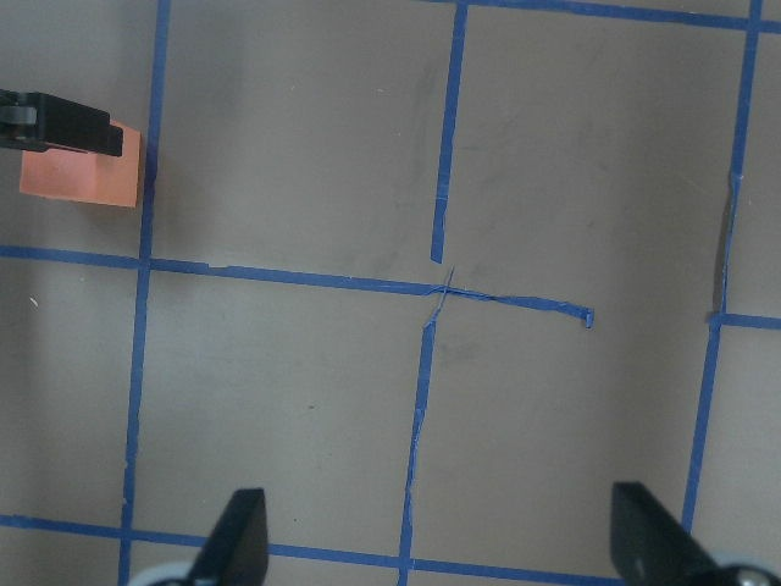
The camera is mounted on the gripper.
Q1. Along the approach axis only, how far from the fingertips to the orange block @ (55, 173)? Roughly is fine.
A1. 26cm

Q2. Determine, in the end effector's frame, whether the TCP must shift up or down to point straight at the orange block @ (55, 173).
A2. up

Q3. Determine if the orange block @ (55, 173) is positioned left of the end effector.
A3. yes

